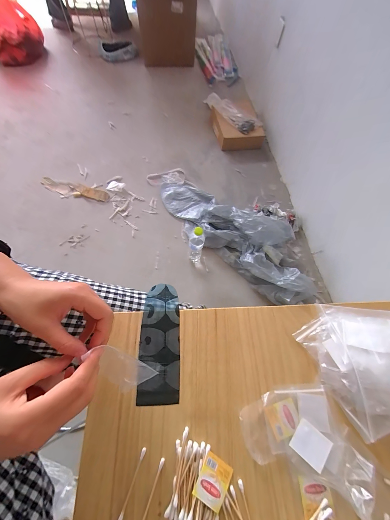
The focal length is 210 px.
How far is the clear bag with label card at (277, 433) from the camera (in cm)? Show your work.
Opposite edges: (241, 429), (332, 429)
True size ≈ 12.2 cm
Size in the image = 332 - 241 = 91 px
Depth = focal length × true size / size in the image = 210 × 12.2 / 91 = 28.2 cm
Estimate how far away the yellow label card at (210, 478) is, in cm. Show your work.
Opposite edges: (209, 451), (218, 513)
True size ≈ 7.7 cm
Size in the image = √((218 - 209)² + (513 - 451)²) = 63 px
Depth = focal length × true size / size in the image = 210 × 7.7 / 63 = 25.7 cm
